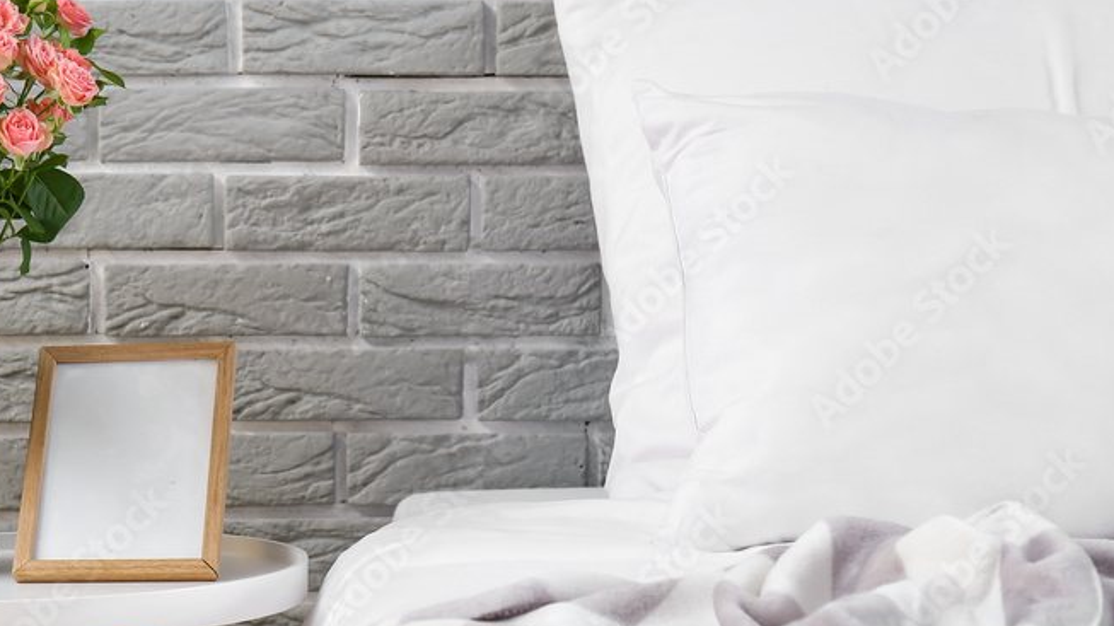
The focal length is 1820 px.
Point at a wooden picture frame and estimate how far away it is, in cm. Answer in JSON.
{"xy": [127, 463], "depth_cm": 146.7}
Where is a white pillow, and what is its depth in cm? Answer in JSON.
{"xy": [903, 53], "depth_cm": 150.4}
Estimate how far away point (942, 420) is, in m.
1.254
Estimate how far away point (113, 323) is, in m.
1.703
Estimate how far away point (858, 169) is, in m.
1.321
